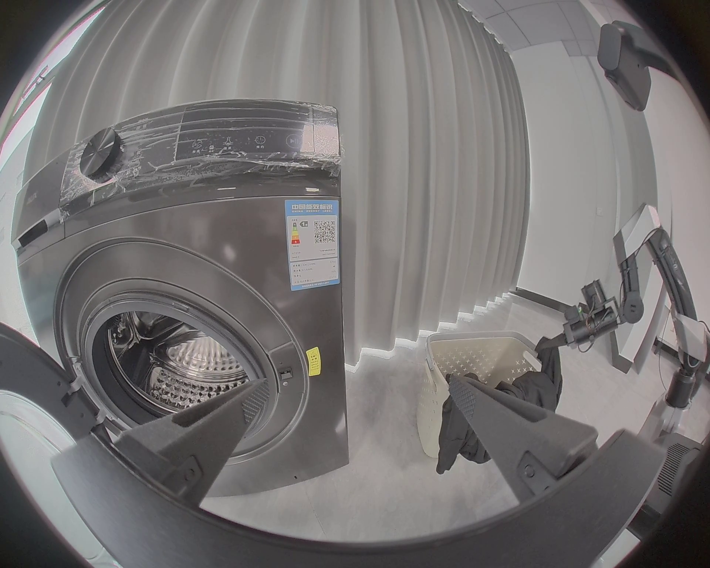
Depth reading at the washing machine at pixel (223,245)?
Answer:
About 0.18 meters.
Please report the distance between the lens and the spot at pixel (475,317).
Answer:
About 1.35 meters.
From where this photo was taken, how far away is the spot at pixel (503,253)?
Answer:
About 1.37 meters.
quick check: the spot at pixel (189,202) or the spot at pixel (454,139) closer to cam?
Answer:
The spot at pixel (189,202).
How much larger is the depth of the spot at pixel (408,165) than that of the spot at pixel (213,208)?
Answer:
About 0.55 meters.
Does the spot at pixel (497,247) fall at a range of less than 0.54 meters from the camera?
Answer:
Nope.
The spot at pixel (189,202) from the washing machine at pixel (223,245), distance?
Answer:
About 0.06 meters.
